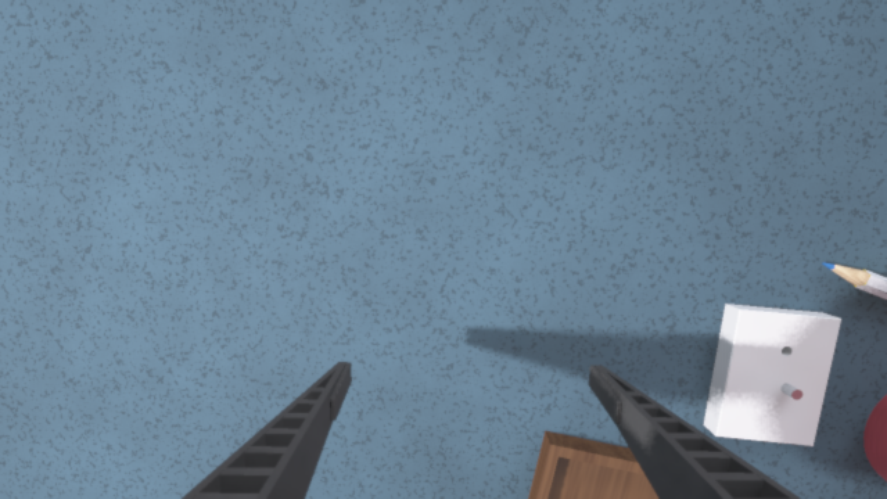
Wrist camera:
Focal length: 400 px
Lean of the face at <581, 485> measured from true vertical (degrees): 90
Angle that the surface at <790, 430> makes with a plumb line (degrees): 90
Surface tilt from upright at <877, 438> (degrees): 11
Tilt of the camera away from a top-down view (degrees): 8
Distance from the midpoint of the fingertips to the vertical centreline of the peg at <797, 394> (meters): 0.16
